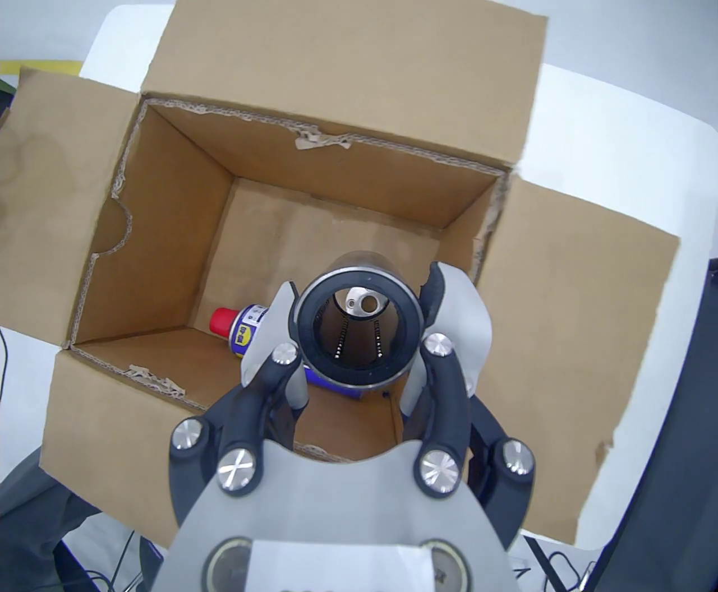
please estimate depth for the surface at (102,445)
1: 419mm 2: 197mm 3: 892mm
2
Quick one: depth of the surface at (143,475)?
1: 46mm 2: 192mm 3: 74mm 4: 119mm
2
How far does the surface at (629,138) lie from the point of view of this shot?
1: 320mm 2: 208mm 3: 136mm
1
Is it more than 130mm from the camera to the surface at (496,101)?
1: No 2: Yes
2
Which sits closer to the camera, the surface at (130,131) or the surface at (348,567), in this frame?
1: the surface at (348,567) 2: the surface at (130,131)
1
Could you estimate how far the surface at (164,95) is from the camera?
1: 295mm 2: 145mm 3: 207mm 4: 102mm
3
How far is it from the surface at (164,95) over to the surface at (629,138)?
1: 5420mm 2: 1155mm 3: 533mm 4: 2502mm
3
